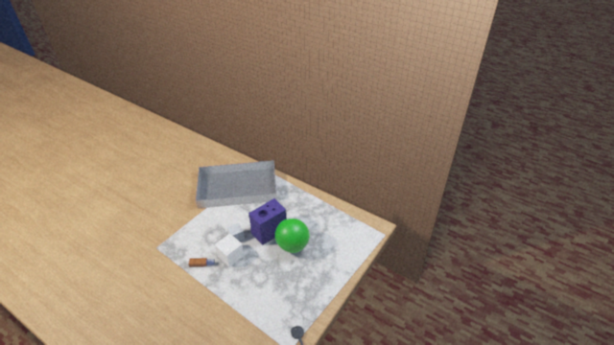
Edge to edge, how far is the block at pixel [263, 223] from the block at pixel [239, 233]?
1.7 cm
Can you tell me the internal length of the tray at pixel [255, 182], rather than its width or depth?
17.5 cm
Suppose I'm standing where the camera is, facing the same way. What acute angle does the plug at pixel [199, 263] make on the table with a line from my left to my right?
1 degree
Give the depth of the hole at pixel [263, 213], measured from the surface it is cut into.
1.2 cm
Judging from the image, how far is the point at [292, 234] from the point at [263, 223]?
6.3 cm
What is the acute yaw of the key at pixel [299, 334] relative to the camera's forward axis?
18 degrees
